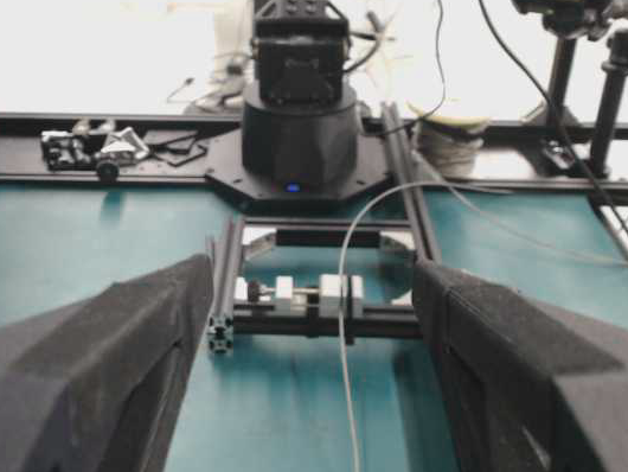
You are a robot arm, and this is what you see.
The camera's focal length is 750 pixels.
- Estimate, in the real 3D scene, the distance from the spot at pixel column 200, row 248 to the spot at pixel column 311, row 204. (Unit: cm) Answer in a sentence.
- The straight-line distance between the spot at pixel column 200, row 248 and the spot at pixel column 311, row 204 is 12.6 cm.
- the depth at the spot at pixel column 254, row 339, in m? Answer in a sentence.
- In camera coordinates, the spot at pixel column 254, row 339 has a depth of 0.591 m.
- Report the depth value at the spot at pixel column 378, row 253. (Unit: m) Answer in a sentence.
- Looking through the camera, the spot at pixel column 378, row 253 is about 0.707 m away.
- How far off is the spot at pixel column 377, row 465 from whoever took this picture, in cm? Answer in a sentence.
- The distance from the camera to the spot at pixel column 377, row 465 is 48.5 cm.
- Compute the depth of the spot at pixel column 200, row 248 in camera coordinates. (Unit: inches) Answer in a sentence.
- Seen from the camera, the spot at pixel column 200, row 248 lies at a depth of 27.8 in.
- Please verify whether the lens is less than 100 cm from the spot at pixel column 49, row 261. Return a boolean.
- True
